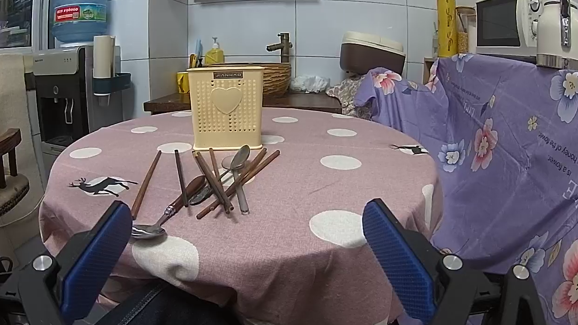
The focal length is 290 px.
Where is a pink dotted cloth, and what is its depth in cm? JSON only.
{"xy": [301, 276], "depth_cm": 24.0}
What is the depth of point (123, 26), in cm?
116.7
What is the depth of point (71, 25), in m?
0.973
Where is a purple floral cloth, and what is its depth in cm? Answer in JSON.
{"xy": [490, 120], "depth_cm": 61.6}
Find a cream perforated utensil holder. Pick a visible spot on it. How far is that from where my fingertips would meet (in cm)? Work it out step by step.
Where the fingertips would meet: pixel (248, 199), depth ≈ 12.9 cm
Cream perforated utensil holder: pixel (226, 95), depth ≈ 51.8 cm
Ahead = object depth - fingertip depth = 51.8 - 12.9 = 38.9 cm
Right of the fingertips ≈ -3.7 cm
Down from the fingertips ≈ -8.1 cm
Distance = √(ahead² + right² + down²) = √(38.9² + (-3.7)² + (-8.1)²) = 39.9 cm
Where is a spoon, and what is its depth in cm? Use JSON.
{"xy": [239, 160], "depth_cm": 43.6}
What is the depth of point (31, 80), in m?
1.000
